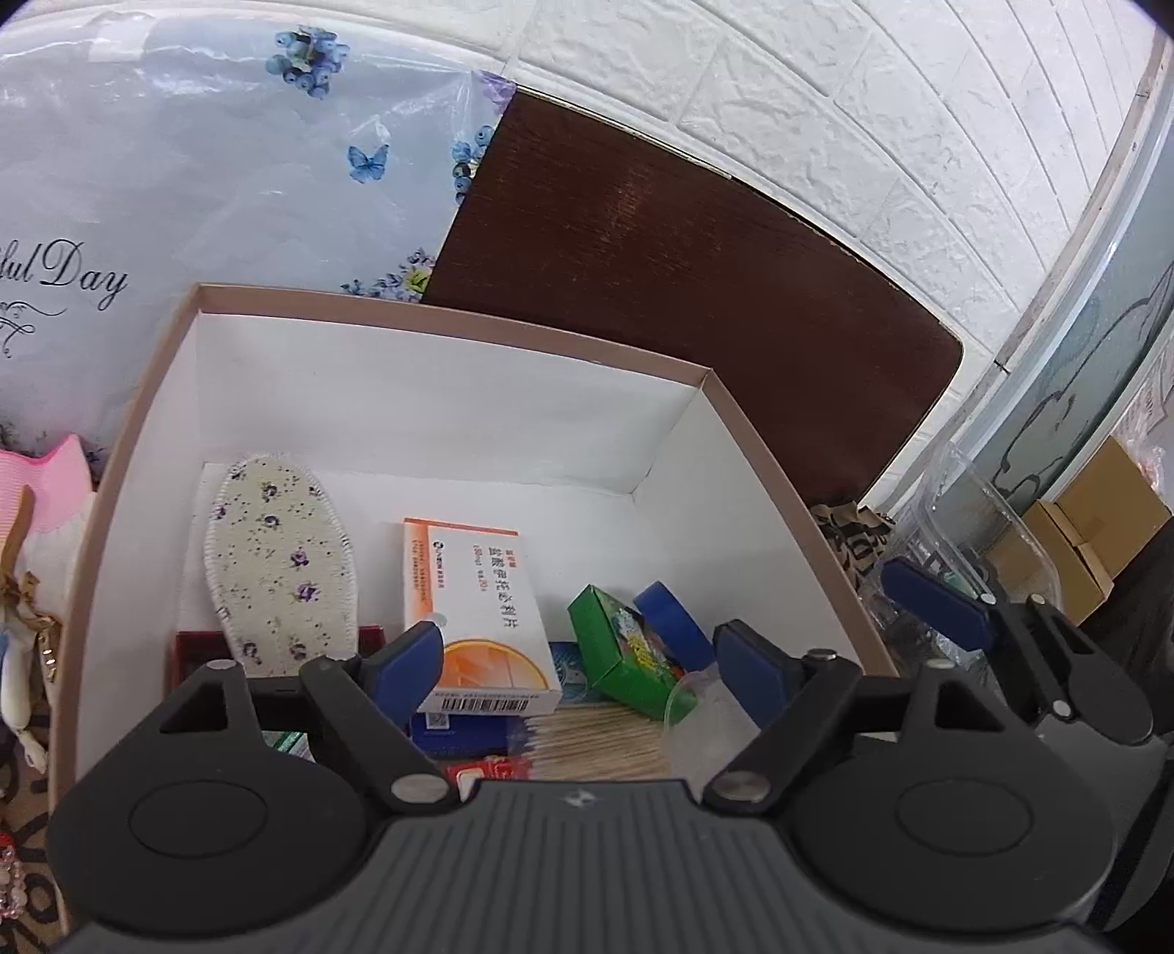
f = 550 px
how wide the green packet located at (625, 664) is? Tell me briefly.
59 mm wide.
The box located at (467, 581) from the green packet located at (625, 664), distance? Tell me briefly.
84 mm or so.
Who's closer to the camera, the box located at (467, 581) or the floral fabric insole? Tell me briefly.
It looks like the floral fabric insole is nearer.
